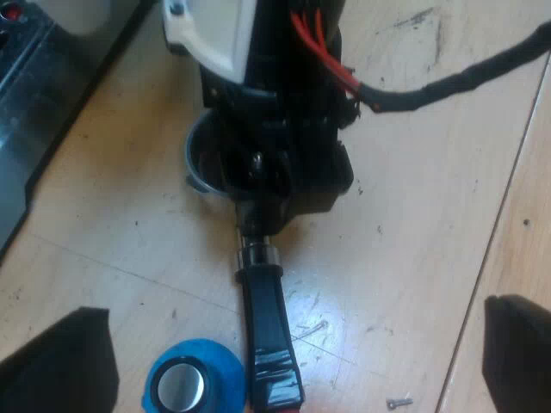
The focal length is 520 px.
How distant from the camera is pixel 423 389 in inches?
11.04

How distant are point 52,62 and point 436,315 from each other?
0.245 meters

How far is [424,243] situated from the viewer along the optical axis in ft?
1.004

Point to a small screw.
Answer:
(398, 402)

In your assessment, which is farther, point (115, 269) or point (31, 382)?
point (115, 269)

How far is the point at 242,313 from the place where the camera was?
0.937 feet

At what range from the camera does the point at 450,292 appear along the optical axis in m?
0.298

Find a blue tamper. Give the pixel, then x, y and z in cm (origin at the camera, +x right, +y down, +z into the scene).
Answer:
[191, 383], at (-3.6, 6.4, 20.6)

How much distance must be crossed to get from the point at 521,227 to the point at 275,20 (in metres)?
0.210

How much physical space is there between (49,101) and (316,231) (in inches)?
6.26

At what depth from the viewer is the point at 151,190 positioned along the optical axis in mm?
304

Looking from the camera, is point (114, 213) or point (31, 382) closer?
point (31, 382)

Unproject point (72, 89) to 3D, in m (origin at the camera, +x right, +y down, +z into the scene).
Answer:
(-0.114, -0.071, 0.287)

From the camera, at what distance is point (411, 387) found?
0.919ft

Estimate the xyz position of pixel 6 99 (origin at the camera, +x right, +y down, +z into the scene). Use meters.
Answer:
(-0.134, -0.058, 0.255)

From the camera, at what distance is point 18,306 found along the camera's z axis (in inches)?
10.95

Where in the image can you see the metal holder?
[265,310]

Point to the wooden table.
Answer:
[413, 258]

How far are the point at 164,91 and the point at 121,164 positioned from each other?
2.15 inches

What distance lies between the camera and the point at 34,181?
30.0 cm
